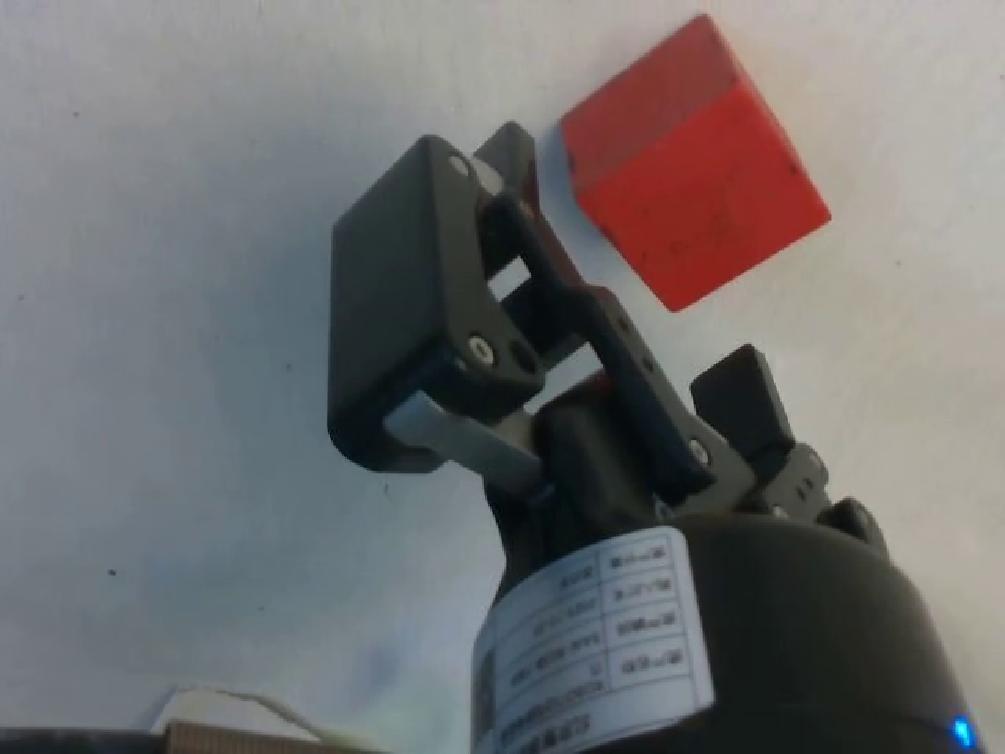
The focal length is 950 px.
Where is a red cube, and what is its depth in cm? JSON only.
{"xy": [688, 173], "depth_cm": 24.0}
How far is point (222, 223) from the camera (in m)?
0.31
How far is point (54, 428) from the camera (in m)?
0.36
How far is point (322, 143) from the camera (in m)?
0.29
